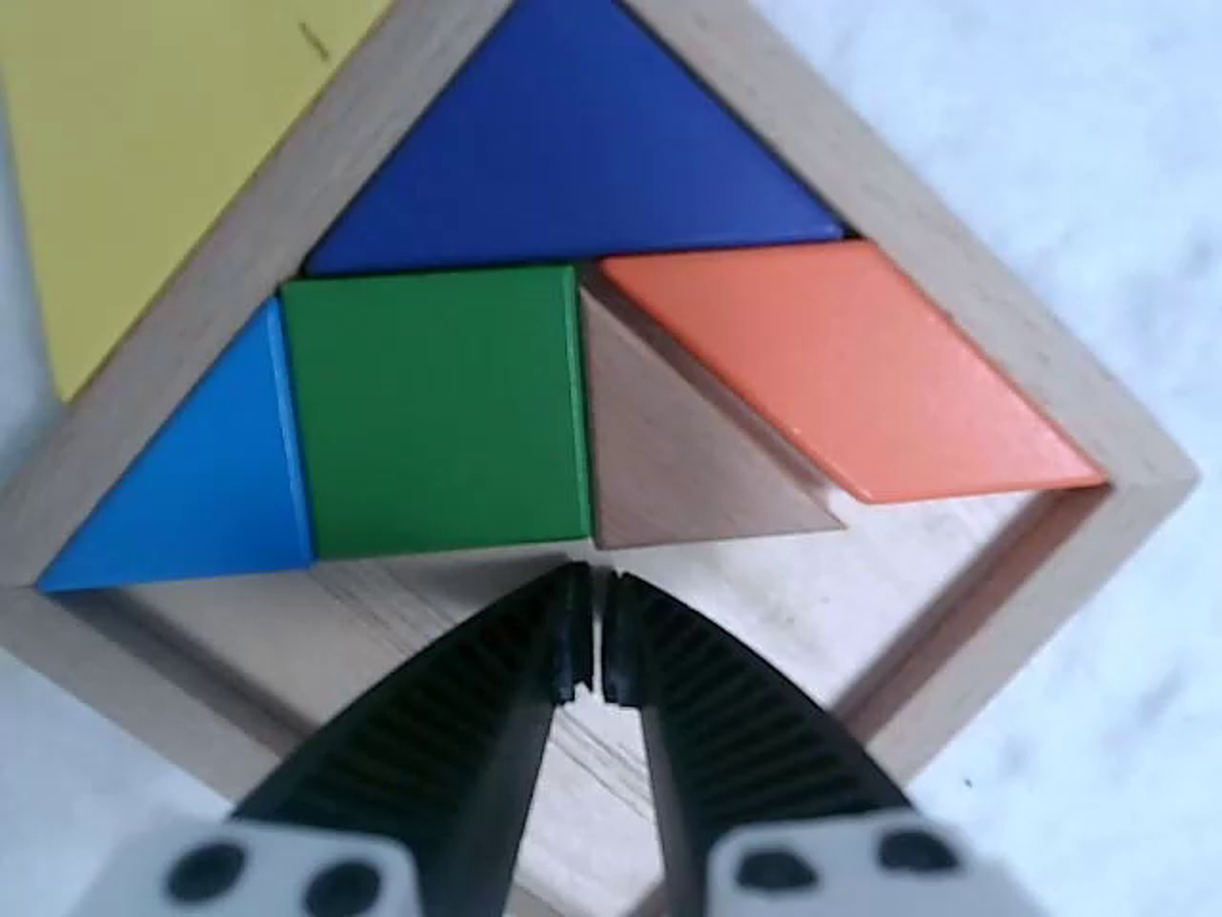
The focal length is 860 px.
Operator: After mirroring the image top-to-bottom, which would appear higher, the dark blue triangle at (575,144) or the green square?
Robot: The green square.
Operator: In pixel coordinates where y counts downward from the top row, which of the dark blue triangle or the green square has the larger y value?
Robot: The green square.
